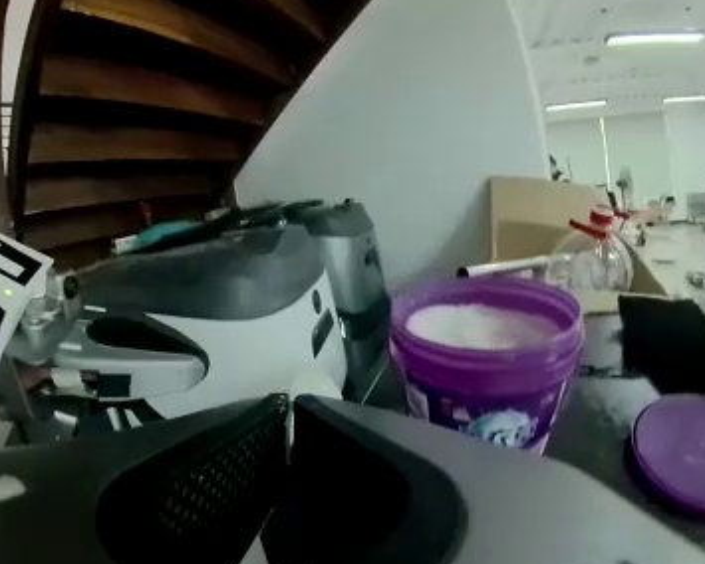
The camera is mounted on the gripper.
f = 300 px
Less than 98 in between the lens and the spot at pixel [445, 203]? yes
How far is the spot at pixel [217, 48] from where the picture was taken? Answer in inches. 34.8 in
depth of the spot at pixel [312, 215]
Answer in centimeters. 108.4 cm
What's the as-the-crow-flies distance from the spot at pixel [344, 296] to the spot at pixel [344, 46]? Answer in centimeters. 123.8 cm
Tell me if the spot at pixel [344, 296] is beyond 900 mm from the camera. yes
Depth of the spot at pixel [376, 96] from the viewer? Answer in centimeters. 132.7 cm
